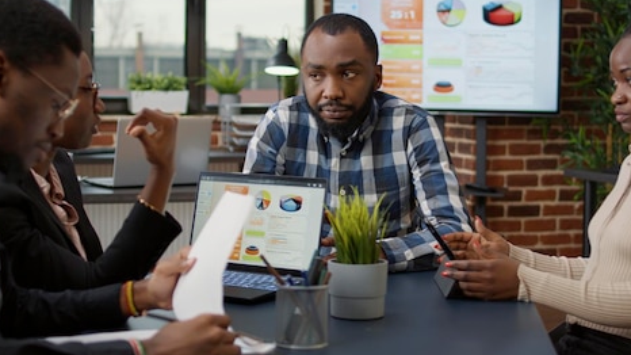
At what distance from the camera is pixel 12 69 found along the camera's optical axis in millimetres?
1399

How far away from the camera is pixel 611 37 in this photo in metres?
5.64

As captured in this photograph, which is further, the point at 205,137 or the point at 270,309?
the point at 205,137

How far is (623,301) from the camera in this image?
1969 millimetres

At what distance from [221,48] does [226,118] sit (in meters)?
0.75

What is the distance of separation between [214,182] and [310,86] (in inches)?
19.2

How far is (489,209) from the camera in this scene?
5.92 meters

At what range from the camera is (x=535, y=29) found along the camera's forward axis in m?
5.63

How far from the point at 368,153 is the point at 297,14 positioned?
15.6 feet

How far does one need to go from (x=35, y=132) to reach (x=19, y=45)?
0.39 ft

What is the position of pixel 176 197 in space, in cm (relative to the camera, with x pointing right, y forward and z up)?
(-59, 443, -8)

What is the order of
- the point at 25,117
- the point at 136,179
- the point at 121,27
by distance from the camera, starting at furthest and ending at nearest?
the point at 121,27, the point at 136,179, the point at 25,117

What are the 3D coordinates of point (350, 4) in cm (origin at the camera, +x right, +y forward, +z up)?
(20, 585, 98)

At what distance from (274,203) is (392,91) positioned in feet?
12.0

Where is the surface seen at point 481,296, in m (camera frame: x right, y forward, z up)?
(0.34, 2.11, -0.24)

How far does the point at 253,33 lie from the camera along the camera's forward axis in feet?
23.9

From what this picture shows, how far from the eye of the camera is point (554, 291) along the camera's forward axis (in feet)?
6.78

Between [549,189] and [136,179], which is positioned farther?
[549,189]

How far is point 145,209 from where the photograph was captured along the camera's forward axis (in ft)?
6.69

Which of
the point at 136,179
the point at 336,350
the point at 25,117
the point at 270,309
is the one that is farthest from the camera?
the point at 136,179

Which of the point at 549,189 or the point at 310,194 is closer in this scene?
the point at 310,194

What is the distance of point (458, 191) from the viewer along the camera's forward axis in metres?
2.63

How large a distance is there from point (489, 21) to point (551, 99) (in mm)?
548
